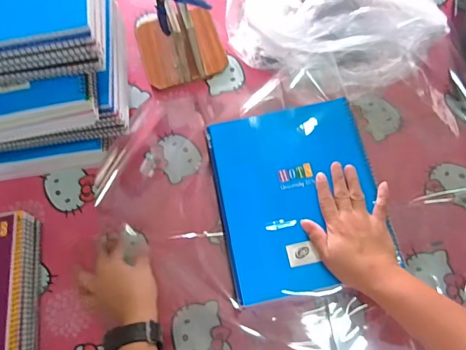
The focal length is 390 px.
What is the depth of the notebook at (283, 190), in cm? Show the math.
Edge pixels: (280, 110), (317, 294)
Physical size: about 24.7 cm
Apparent size = sqrt((317 - 280)^2 + (294 - 110)^2) = 188 px
Distance from the camera = focal length * physical size / apparent size = 390 * 24.7 / 188 = 51.2 cm
